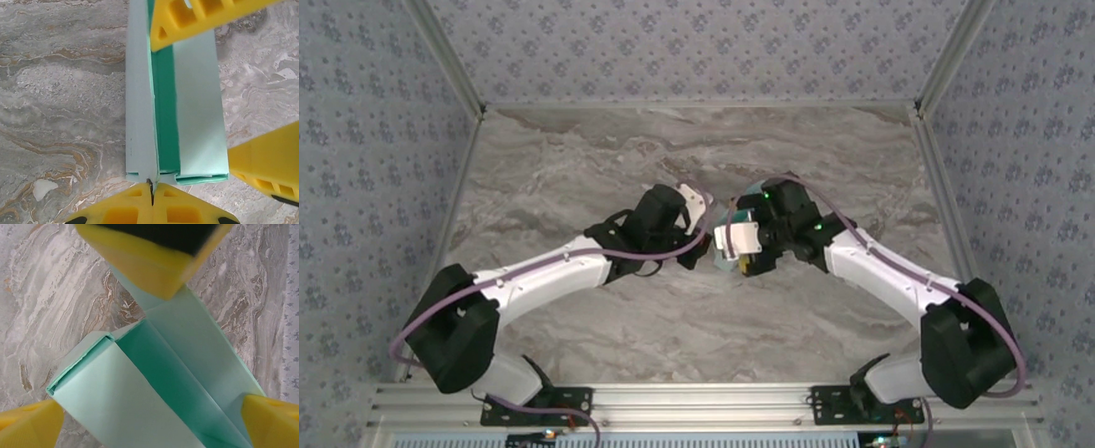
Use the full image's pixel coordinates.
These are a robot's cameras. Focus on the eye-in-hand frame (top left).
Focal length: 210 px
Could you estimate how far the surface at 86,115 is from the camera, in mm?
230

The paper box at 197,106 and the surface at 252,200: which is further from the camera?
surface at 252,200

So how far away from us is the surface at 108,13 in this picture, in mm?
288

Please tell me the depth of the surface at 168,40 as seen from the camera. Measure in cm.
9.4

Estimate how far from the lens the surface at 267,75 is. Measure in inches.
12.3

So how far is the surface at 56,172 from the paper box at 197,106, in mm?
153

